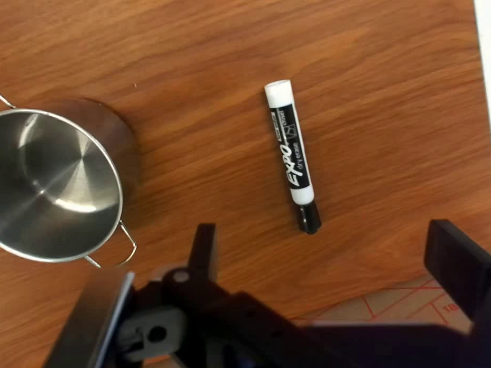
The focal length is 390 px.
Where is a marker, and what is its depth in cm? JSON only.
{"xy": [278, 88], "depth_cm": 26.8}
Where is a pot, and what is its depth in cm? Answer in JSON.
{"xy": [43, 157], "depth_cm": 29.0}
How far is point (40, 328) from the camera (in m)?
0.345
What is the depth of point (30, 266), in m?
0.324
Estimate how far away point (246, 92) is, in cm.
28.3
